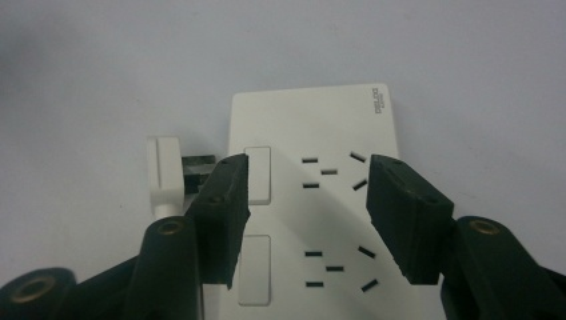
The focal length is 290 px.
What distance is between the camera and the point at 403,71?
0.178 metres

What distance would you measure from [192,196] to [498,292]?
14.5cm

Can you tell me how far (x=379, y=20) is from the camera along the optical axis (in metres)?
0.192

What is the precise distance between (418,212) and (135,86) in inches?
7.75

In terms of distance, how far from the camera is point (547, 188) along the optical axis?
14.6 cm

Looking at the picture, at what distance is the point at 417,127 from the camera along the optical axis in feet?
0.540

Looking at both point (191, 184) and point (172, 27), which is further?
point (172, 27)

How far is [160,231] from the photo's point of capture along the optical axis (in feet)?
0.221

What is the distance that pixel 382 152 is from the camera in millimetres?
138

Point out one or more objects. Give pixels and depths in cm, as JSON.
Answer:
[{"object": "strip", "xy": [314, 200], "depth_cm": 13.5}, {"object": "plug", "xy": [164, 175], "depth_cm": 13.8}]

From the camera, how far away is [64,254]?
167 mm

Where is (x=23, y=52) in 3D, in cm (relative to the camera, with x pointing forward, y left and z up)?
(22.4, 20.1, 8.3)

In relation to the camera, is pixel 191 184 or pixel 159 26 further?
pixel 159 26

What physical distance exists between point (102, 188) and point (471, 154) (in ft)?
0.707

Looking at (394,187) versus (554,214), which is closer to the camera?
(394,187)

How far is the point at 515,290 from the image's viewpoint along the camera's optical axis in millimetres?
51

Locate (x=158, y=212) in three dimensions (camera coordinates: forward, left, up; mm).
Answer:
(140, 60, -26)

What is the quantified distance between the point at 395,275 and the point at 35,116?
248 millimetres
